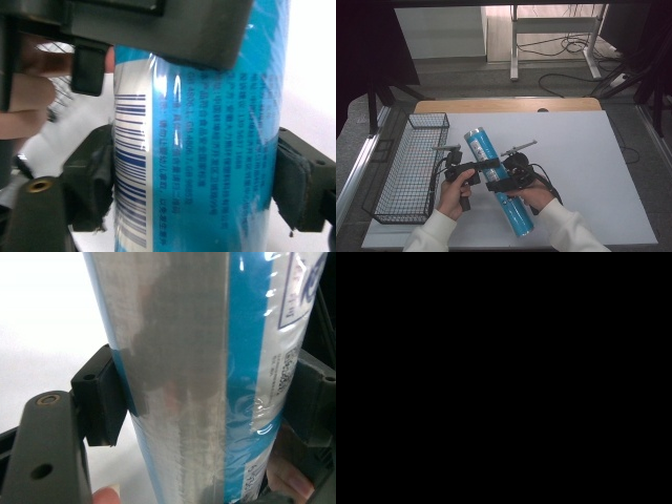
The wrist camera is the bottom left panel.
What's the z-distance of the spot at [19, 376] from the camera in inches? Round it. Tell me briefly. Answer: The spot at [19, 376] sits 7 inches from the camera.
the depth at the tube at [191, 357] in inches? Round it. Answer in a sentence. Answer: From the look of it, the tube at [191, 357] is 2 inches from the camera.
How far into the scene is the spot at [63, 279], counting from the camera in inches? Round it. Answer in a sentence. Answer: The range from the camera to the spot at [63, 279] is 9 inches.
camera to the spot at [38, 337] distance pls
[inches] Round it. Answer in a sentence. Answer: Relative to the camera, the spot at [38, 337] sits at a depth of 8 inches.
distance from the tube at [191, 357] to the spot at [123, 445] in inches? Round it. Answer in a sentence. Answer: As the crow flies, the tube at [191, 357] to the spot at [123, 445] is 8 inches.
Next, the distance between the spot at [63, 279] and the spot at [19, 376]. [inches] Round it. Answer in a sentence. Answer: Measured point to point, the spot at [63, 279] and the spot at [19, 376] are 4 inches apart.
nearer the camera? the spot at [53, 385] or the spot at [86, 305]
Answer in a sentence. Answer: From the camera's viewpoint, the closer of the spot at [53, 385] and the spot at [86, 305] is the spot at [53, 385].
